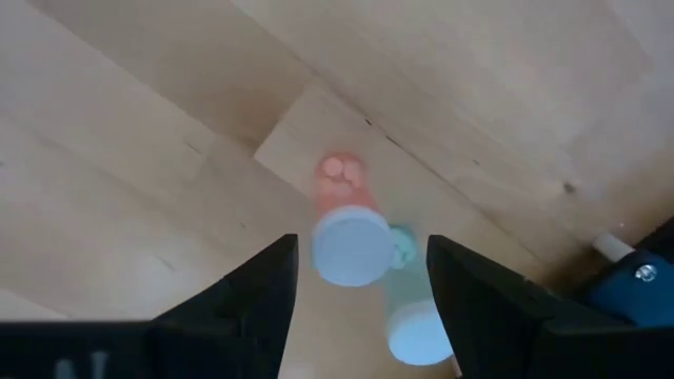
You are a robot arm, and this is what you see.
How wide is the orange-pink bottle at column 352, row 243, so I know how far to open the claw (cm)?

Approximately 2.1 cm.

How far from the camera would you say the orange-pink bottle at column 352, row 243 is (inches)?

Looks like 4.2 in.

